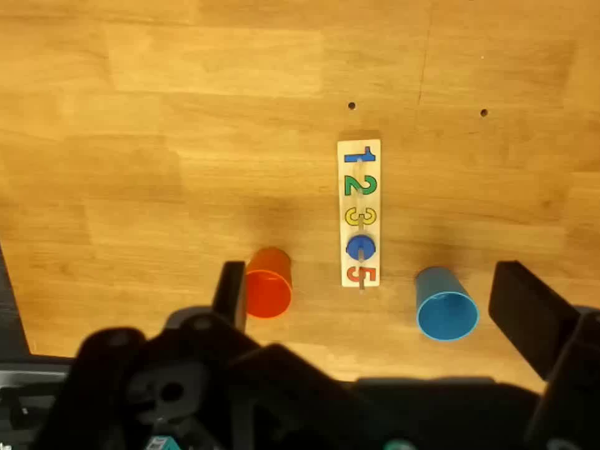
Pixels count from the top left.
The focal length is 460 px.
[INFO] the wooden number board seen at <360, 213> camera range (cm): 62.2
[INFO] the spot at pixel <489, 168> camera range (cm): 58.8
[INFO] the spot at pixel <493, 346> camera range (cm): 70.0
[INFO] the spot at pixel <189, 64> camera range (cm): 56.5
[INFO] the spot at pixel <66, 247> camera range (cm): 69.4
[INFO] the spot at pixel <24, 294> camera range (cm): 74.0
